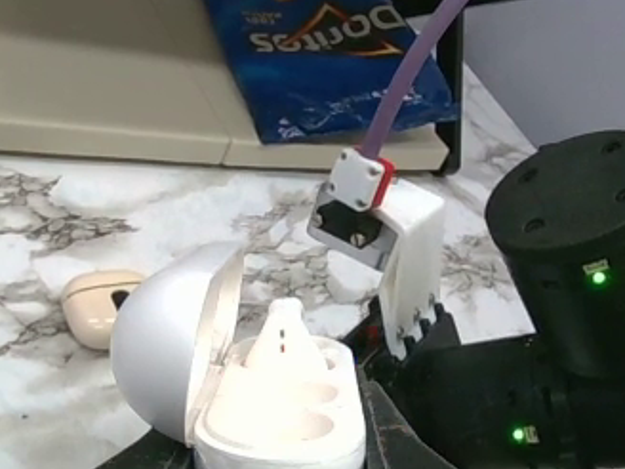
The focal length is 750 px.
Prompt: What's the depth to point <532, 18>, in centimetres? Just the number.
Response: 94.6

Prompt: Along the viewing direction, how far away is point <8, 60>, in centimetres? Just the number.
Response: 48.9

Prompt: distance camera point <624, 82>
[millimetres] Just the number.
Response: 851

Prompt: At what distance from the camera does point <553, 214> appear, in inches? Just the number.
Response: 8.8

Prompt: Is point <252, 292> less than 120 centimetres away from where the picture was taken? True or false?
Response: true

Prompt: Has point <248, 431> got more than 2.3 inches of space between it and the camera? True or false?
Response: true

